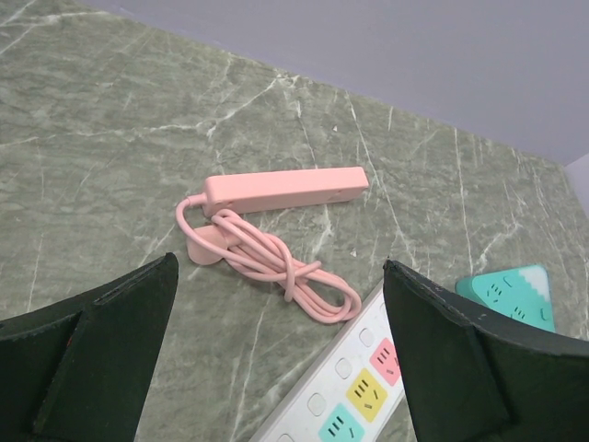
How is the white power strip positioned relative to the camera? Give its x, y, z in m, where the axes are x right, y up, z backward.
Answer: (0.049, -0.152, -0.320)
